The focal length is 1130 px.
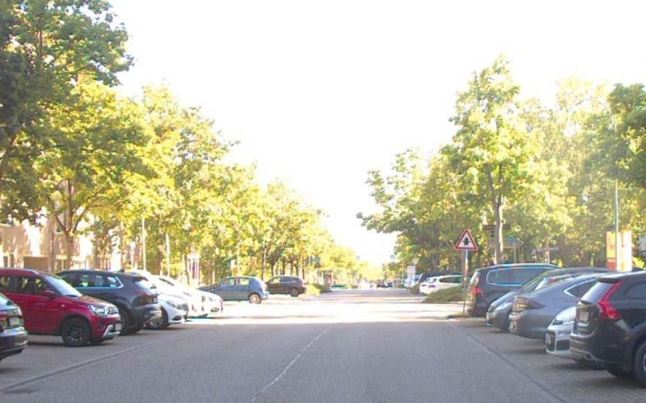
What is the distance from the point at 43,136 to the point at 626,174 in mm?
17902

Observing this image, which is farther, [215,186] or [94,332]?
[215,186]

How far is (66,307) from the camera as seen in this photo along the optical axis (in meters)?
24.8

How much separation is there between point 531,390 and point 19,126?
2005 centimetres

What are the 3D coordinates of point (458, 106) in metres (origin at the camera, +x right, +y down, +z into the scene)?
(5.05, -3.36, 41.88)

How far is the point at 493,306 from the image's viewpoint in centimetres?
3006

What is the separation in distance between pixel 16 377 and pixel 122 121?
2039cm

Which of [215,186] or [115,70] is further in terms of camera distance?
[215,186]

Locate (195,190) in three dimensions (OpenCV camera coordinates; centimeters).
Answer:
(-694, -56, 6246)

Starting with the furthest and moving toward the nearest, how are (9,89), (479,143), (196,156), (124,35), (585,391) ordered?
(196,156) > (479,143) > (124,35) > (9,89) > (585,391)

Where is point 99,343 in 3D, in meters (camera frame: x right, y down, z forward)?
(-5.13, 3.14, 26.24)

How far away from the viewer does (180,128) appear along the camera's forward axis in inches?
2147

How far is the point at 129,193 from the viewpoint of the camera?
43507mm

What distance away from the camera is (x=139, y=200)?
4401cm

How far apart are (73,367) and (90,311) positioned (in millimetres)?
5390

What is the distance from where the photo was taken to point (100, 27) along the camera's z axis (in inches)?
1441

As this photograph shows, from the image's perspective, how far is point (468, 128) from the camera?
42606 mm

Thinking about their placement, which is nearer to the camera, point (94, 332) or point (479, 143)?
point (94, 332)

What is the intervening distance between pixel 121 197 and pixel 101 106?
20.2ft

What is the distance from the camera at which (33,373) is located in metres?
18.4

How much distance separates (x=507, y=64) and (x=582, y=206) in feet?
78.1

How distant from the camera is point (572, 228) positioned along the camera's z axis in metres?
68.0

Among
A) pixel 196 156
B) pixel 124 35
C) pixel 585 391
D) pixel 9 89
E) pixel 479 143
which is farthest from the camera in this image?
pixel 196 156
